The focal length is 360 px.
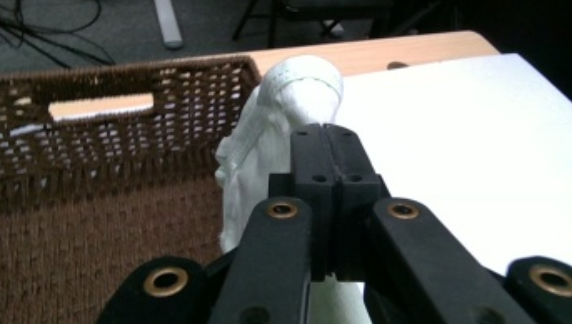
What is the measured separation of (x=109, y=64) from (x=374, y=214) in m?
1.53

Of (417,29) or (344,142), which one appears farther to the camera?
(417,29)

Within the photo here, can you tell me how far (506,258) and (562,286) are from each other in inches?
15.32

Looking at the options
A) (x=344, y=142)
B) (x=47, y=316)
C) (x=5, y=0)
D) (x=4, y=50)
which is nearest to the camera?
(x=344, y=142)

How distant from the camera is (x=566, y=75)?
1016 millimetres

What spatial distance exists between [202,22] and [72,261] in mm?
1498

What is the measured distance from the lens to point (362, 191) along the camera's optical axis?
0.277ft

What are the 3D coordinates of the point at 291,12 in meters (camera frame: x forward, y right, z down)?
(1.065, 0.016, -0.443)

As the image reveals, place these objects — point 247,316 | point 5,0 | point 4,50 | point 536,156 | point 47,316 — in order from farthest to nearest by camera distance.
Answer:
point 5,0
point 4,50
point 536,156
point 47,316
point 247,316

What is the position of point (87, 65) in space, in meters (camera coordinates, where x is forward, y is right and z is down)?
(1.364, -0.741, -0.359)

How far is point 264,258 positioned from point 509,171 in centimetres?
49.9

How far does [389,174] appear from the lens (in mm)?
421

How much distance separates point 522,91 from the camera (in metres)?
0.58

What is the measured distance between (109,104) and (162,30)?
3.977 feet

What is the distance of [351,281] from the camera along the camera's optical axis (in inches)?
3.53

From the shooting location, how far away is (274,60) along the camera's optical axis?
1.739ft

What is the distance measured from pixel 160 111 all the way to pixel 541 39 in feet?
4.07

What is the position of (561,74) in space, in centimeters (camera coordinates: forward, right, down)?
(103.2, 81.4, -25.9)

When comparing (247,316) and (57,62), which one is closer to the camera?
(247,316)

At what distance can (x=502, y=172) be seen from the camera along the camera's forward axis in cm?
45.9

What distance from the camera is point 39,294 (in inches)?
11.33

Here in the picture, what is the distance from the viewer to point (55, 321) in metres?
0.28

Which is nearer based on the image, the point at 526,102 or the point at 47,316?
the point at 47,316
